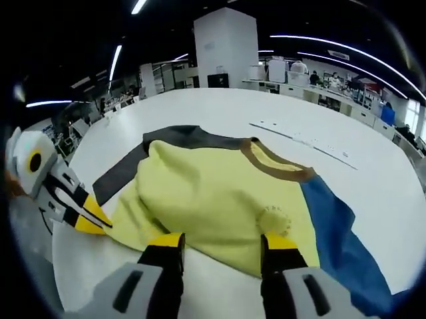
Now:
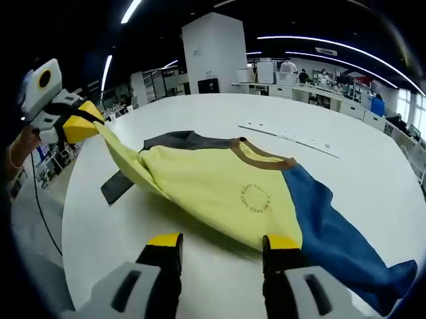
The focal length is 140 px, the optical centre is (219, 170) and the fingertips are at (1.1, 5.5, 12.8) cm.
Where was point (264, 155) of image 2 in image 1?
[280, 162]
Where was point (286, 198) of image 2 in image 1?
[305, 218]
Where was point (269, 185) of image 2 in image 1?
[286, 200]
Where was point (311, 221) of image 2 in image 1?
[330, 248]
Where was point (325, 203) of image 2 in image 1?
[346, 227]
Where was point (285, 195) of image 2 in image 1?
[304, 213]
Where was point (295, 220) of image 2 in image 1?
[314, 246]
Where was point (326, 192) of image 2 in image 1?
[348, 213]
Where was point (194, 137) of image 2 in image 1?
[199, 134]
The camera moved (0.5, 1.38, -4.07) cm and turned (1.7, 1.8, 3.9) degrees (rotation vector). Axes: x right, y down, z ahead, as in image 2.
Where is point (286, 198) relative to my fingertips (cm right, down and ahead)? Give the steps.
Match in image 1: (305, 218)
Lens distortion: too large to triangulate
Depth by eye: about 16.9 cm
Right of the camera: about 8.8 cm
Down from the camera: about 3.8 cm
Offset = (right, down, depth) - fingertips = (8.8, 3.8, 16.9) - (1.1, 5.5, 12.8) = (7.7, -1.7, 4.1) cm
Between the fingers? no
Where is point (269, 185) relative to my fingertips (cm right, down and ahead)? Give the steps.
Match in image 1: (286, 200)
Lens distortion: too large to triangulate
Depth by eye: about 19.1 cm
Right of the camera: about 7.1 cm
Down from the camera: about 2.2 cm
Offset = (right, down, depth) - fingertips = (7.1, 2.2, 19.1) - (1.1, 5.5, 12.8) = (6.0, -3.3, 6.3) cm
Between the fingers? no
